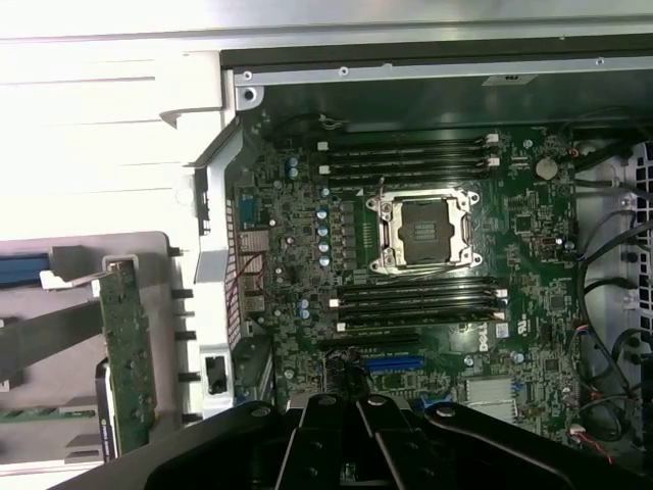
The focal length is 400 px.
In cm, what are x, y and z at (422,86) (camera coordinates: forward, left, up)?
(23.0, -5.6, 9.4)

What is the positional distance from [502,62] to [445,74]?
1.20 inches

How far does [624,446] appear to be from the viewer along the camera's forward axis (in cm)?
36.2

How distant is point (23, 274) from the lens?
0.300m

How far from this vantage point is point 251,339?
337mm

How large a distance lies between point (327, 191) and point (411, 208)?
3.03 inches

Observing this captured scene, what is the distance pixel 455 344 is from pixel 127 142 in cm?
35.5

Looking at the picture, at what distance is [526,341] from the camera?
368 millimetres

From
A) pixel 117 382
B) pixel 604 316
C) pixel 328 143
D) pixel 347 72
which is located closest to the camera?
pixel 347 72

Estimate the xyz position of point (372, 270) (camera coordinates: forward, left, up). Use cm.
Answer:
(36.0, -4.2, -1.8)

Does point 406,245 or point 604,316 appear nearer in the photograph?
point 406,245

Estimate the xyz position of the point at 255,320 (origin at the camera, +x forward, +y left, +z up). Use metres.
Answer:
(0.351, 0.061, -0.061)

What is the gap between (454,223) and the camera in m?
0.358

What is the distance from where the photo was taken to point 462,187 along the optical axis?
360mm

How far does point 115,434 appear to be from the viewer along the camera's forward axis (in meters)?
0.298

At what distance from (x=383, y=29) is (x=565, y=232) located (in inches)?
9.89

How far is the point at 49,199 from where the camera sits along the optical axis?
0.370 meters

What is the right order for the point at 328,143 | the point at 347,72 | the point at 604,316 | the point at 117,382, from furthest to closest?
the point at 604,316 > the point at 328,143 > the point at 117,382 > the point at 347,72

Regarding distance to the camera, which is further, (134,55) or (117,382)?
(134,55)

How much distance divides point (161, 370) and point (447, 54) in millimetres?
347

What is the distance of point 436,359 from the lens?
1.201 feet

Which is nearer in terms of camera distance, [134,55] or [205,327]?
[205,327]

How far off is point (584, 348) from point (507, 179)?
0.581 feet
